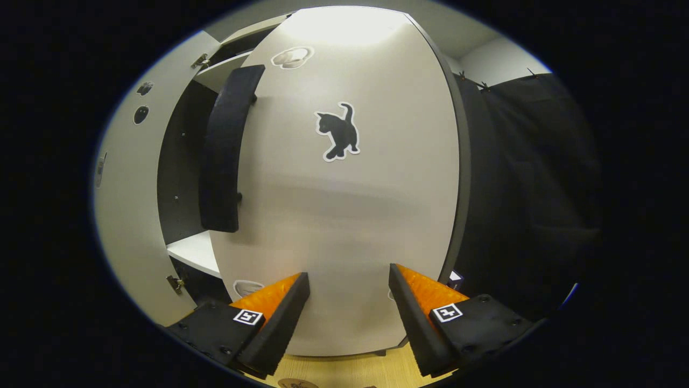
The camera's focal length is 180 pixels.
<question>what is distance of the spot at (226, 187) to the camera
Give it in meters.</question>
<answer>0.102 meters</answer>
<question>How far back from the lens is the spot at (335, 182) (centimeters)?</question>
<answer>14.7 centimeters</answer>
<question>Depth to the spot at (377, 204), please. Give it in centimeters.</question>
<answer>15.5 centimeters</answer>
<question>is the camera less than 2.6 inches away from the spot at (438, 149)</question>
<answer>nope</answer>
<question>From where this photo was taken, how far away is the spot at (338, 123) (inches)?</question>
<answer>5.5 inches</answer>
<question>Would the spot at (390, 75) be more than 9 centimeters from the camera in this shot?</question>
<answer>yep</answer>
